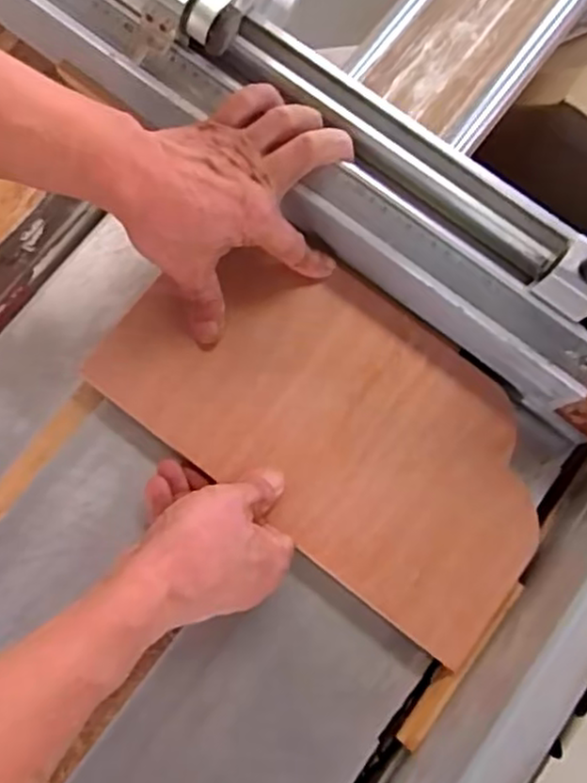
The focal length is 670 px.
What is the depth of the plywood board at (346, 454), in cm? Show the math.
Opposite edges: (156, 281), (521, 574)
Actual size ≈ 32.3 cm
Apparent size = √((521 − 156)² + (574 − 281)²) = 468 px
Distance = focal length × actual size ÷ apparent size = 670 × 32.3 ÷ 468 = 46.2 cm
